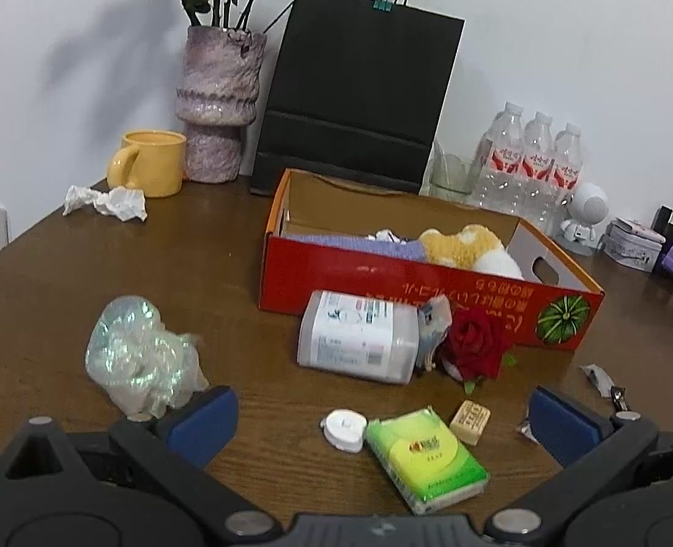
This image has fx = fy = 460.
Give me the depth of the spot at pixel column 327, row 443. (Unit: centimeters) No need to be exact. 27 centimeters
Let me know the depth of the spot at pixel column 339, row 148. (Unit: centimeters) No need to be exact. 67 centimeters
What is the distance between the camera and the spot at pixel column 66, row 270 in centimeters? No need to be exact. 39 centimeters
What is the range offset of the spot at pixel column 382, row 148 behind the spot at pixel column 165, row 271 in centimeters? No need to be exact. 24 centimeters
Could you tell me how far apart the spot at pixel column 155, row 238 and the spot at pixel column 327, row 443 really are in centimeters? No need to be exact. 33 centimeters
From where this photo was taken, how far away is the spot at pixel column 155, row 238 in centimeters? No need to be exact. 49 centimeters
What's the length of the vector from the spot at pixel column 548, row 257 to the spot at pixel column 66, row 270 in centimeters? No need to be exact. 54 centimeters
